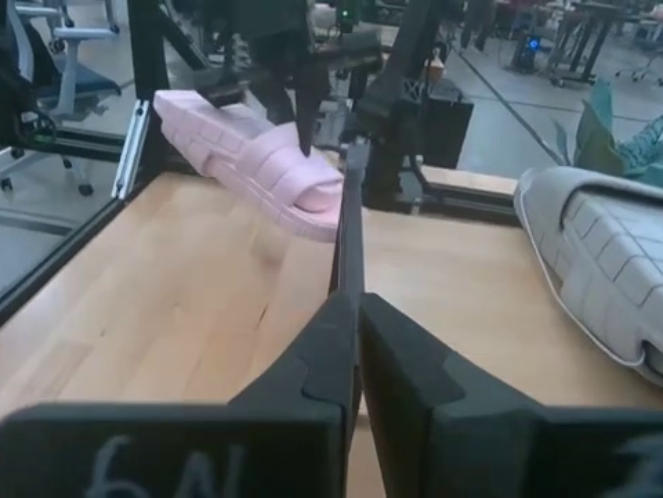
Would you say the spot at pixel [652, 327] or the spot at pixel [455, 356] is farther from the camera?
1) the spot at pixel [455, 356]
2) the spot at pixel [652, 327]
2)
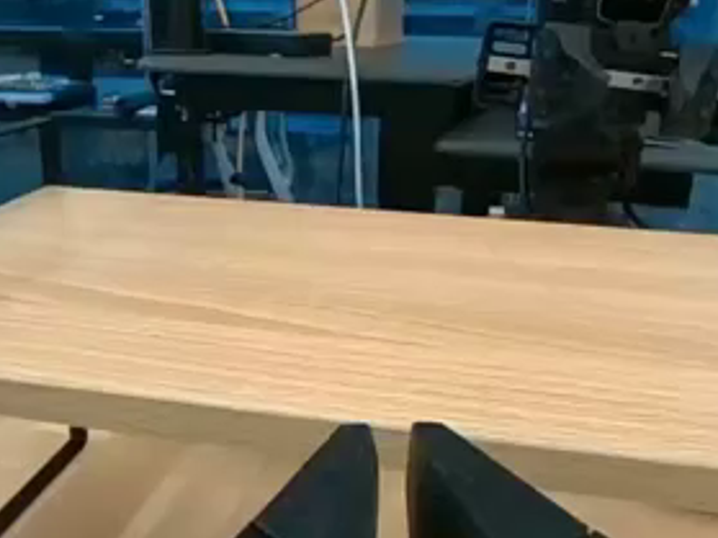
Would you say the spot at pixel [361, 181] or the spot at pixel [716, 408] is farther from the camera?
1) the spot at pixel [361, 181]
2) the spot at pixel [716, 408]
1)
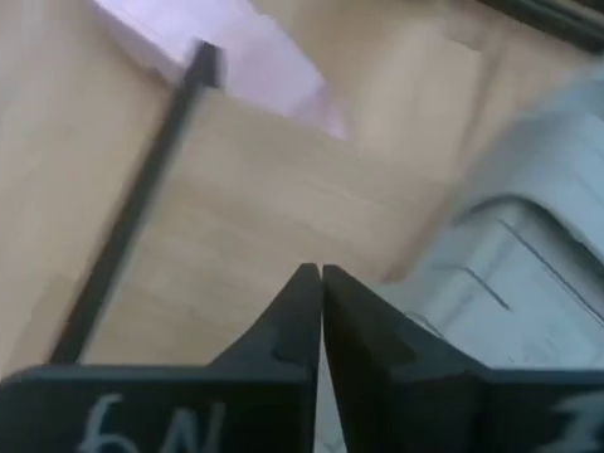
Would you say the spot at pixel [3, 235] or the spot at pixel [325, 24] is farther from the camera?
1) the spot at pixel [3, 235]
2) the spot at pixel [325, 24]
2)
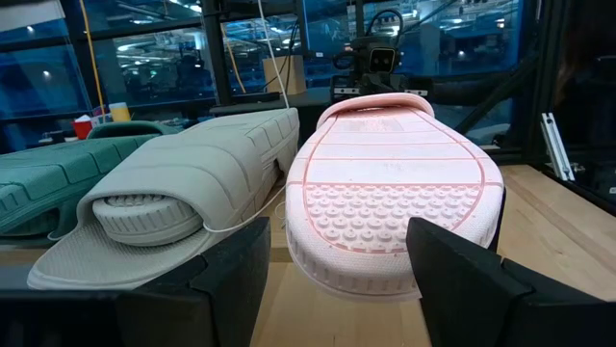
Would you say the spot at pixel [358, 82] or the spot at pixel [159, 31] is farther from the camera?
1) the spot at pixel [159, 31]
2) the spot at pixel [358, 82]
1)
